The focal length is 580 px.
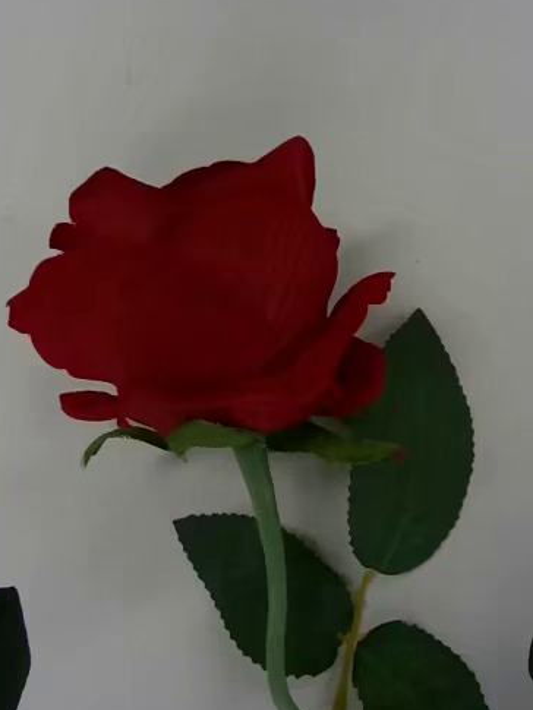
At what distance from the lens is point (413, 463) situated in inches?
6.70

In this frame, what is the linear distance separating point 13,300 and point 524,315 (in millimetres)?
143

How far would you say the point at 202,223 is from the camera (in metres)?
0.12

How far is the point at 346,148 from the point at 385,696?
0.17 meters

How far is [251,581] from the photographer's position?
0.17 meters

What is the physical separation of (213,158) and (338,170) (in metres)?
0.04

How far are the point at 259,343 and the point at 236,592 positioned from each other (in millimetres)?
89

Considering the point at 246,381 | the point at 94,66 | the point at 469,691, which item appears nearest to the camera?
the point at 246,381

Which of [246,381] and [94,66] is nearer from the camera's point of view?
[246,381]

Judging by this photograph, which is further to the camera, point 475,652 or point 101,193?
point 475,652

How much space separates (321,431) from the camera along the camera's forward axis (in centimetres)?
13.9

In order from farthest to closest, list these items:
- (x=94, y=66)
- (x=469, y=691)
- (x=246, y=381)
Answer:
1. (x=94, y=66)
2. (x=469, y=691)
3. (x=246, y=381)

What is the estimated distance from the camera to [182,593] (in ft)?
0.58

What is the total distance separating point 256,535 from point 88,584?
0.06 metres

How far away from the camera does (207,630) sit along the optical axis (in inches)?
6.91

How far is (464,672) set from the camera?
165mm

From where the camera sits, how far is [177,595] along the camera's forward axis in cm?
17.7

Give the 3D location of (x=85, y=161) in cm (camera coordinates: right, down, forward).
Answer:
(-6.2, -6.6, 19.4)

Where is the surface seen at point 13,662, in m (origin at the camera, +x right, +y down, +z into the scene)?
(-0.043, 0.053, 0.103)

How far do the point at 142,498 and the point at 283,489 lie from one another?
4.4 centimetres

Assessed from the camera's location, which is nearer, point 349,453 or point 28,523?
point 349,453

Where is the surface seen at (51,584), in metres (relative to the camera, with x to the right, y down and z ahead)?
(-0.066, 0.071, 0.182)

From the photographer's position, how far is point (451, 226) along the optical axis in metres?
0.18
